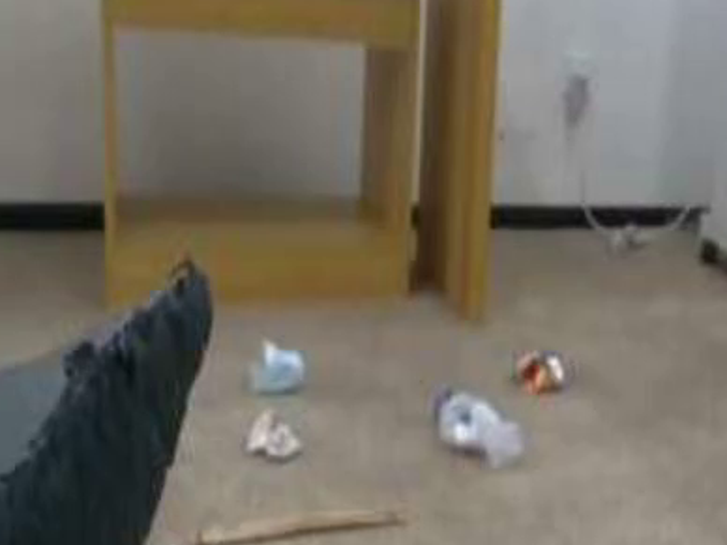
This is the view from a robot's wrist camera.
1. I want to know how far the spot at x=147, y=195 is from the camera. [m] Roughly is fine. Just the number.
2.1
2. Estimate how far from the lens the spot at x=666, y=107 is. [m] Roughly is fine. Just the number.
2.4
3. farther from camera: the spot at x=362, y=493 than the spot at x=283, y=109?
Nope
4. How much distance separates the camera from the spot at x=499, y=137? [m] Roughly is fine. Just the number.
2.4
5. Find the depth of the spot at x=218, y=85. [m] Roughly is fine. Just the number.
2.2
